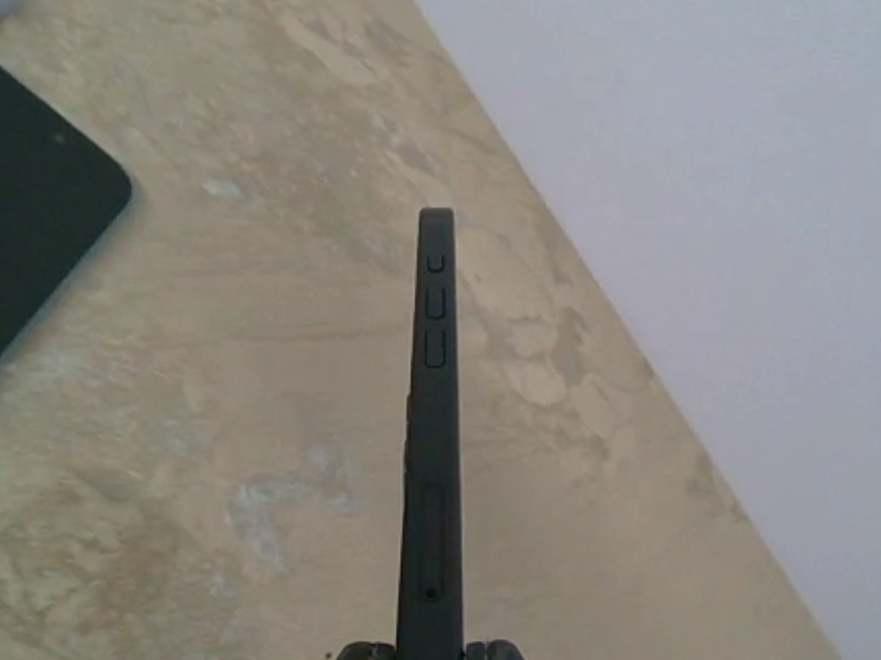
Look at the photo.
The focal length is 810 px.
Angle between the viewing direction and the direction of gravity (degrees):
50
